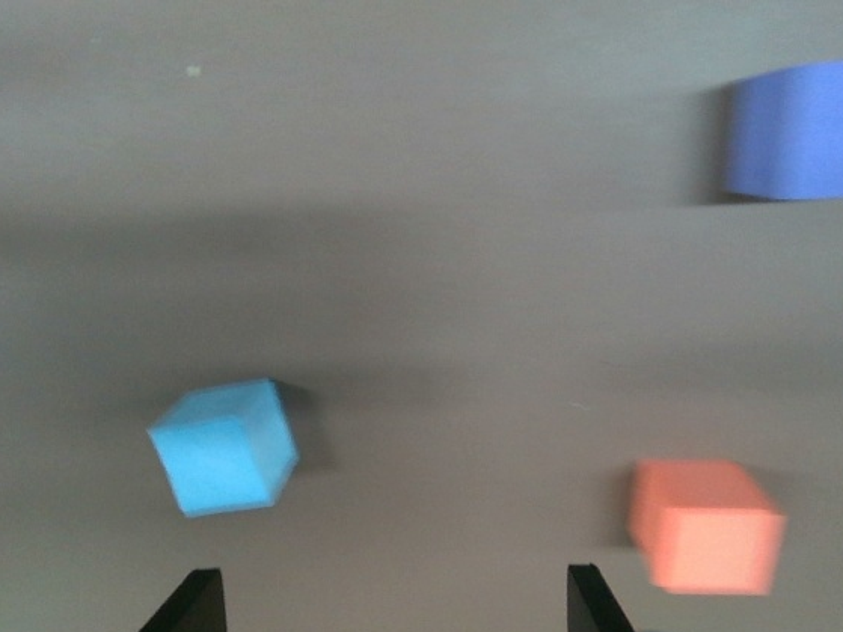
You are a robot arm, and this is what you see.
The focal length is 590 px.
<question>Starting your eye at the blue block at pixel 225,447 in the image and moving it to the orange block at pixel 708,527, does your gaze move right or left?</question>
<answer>right</answer>
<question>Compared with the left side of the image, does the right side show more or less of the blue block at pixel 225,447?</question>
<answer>less</answer>
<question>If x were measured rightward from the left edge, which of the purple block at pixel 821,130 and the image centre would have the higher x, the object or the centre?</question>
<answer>the object</answer>
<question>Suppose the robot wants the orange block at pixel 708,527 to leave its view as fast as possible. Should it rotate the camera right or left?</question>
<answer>left</answer>
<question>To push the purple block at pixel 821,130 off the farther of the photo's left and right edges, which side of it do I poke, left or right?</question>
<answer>right</answer>
